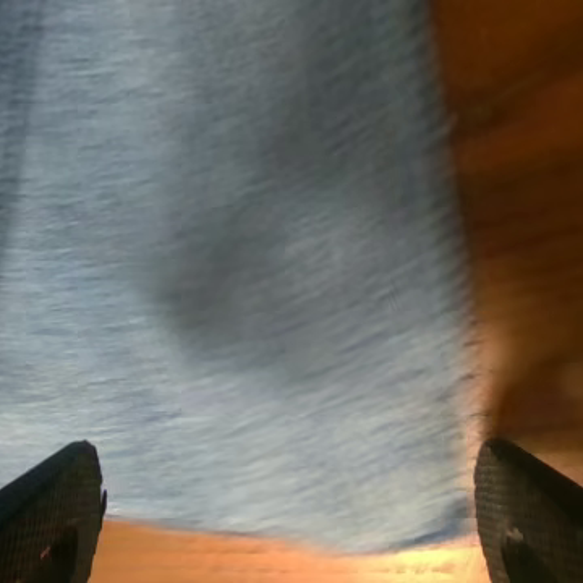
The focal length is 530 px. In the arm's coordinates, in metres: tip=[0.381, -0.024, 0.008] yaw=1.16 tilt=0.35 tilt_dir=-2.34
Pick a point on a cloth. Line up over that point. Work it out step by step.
Cloth: pixel (182, 302)
Going straight down, the gripper lands at: (307, 429)
Offset right in the image ≈ -0.028 m
Offset up in the image ≈ 0.025 m
Image right, in the arm's axes = (cos(yaw), sin(yaw)) = (cos(1.16), sin(1.16)) = (0.399, 0.917)
Image up, in the arm's axes = (-sin(yaw), cos(yaw)) = (-0.917, 0.399)
Move = offset right · image right + offset up · image up = -0.028 · (0.399, 0.917) + 0.025 · (-0.917, 0.399) = (-0.034, -0.016) m
New position = tip + move = (0.381, -0.024) + (-0.034, -0.016) = (0.347, -0.040) m
Distance to move = √((-0.034)² + (-0.016)²) = 0.038 m
Already lined up (within 0.02 m)? 0.038 ≥ 0.02, so no
